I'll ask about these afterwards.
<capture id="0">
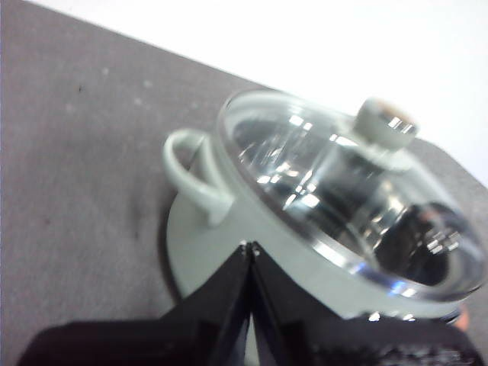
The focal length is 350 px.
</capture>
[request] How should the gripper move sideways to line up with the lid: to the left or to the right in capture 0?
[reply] right
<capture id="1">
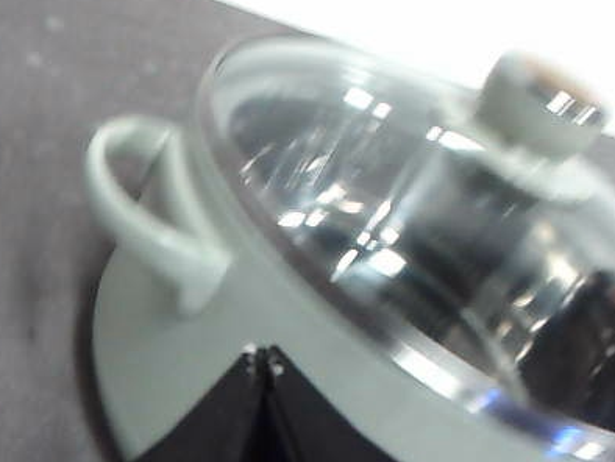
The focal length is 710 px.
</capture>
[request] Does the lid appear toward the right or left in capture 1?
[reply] right
